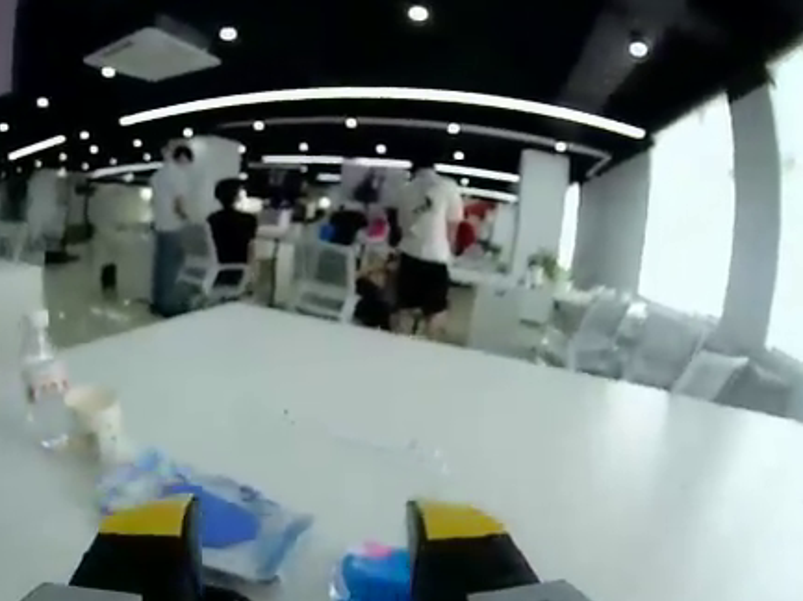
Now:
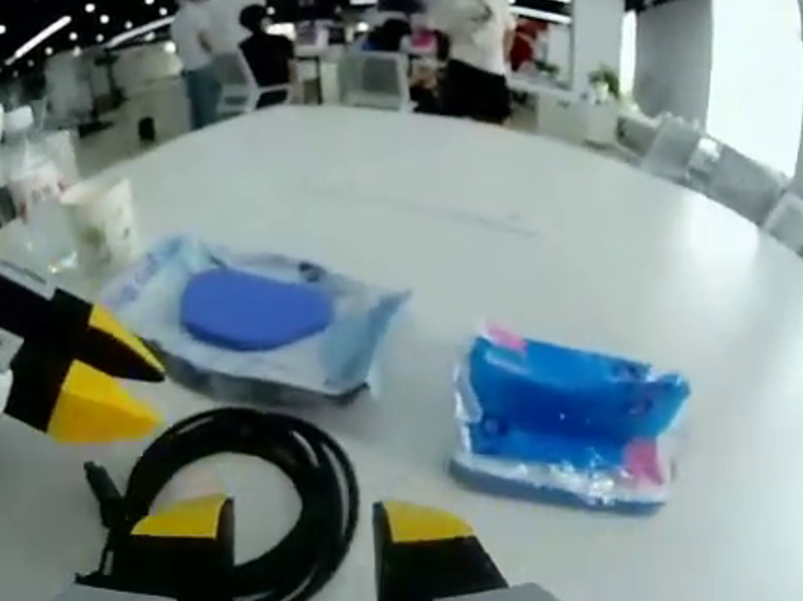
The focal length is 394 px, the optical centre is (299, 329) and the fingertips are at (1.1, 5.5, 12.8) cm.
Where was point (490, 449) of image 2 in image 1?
out of view
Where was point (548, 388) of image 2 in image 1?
[391, 582]
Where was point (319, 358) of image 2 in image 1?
[251, 557]
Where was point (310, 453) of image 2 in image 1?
out of view
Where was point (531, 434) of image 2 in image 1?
out of view
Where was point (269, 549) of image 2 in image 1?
out of view
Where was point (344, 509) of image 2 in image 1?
out of view
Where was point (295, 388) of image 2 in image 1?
[234, 574]
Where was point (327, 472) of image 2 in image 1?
out of view
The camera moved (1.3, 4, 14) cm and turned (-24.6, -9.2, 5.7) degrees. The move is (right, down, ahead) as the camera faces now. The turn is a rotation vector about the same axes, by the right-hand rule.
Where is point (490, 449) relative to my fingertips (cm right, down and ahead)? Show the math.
In image 1: out of view, so can't triangulate
Estimated depth ≈ 16.4 cm
Right of the camera ≈ 9.0 cm
Down from the camera ≈ 5.7 cm
From the fingertips = (right, down, depth) − fingertips = (9.0, 5.7, 16.4) − (1.1, 5.5, 12.8) = (7.9, 0.2, 3.6) cm
Between the fingers? no
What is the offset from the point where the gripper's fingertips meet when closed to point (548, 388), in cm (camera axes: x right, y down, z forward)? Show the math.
In image 1: (391, 582)
Lens distortion: too large to triangulate
Estimated depth ≈ 16.0 cm
Right of the camera ≈ 11.9 cm
Down from the camera ≈ 2.8 cm
From the fingertips = (right, down, depth) − fingertips = (11.9, 2.8, 16.0) − (1.1, 5.5, 12.8) = (10.8, -2.7, 3.2) cm
Between the fingers? no
